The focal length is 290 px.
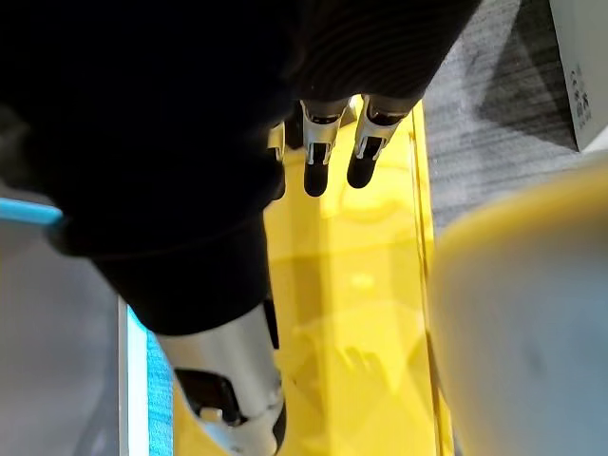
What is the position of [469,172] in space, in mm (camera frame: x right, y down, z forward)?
(301, -118, 482)

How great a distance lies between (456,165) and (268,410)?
0.54m

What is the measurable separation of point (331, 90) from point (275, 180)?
0.04 m

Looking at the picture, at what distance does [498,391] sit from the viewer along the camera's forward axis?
0.491ft

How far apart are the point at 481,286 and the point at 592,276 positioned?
48 millimetres

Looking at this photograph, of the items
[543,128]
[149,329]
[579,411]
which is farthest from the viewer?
[543,128]

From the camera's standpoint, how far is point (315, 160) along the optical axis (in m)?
0.17

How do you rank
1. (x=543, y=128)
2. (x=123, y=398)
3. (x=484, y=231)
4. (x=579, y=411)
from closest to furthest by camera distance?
(x=579, y=411) → (x=484, y=231) → (x=543, y=128) → (x=123, y=398)

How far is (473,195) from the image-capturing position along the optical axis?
1.568 feet

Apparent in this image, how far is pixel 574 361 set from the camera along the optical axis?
127 mm

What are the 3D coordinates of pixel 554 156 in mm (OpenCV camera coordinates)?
(399, -131, 426)

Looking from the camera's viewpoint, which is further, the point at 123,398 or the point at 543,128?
the point at 123,398

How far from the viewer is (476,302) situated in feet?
0.54

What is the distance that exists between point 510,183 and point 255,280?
1.766ft

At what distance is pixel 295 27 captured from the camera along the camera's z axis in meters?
0.05

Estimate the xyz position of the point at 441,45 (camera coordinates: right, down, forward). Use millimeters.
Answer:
(35, -47, 67)

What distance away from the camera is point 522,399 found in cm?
14.0

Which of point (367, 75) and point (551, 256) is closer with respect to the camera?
point (367, 75)

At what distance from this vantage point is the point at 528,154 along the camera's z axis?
1.448 feet

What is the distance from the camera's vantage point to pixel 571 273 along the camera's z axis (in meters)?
0.13

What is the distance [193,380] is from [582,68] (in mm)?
570

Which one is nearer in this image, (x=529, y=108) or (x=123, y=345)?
(x=529, y=108)

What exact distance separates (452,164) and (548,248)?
1.345ft
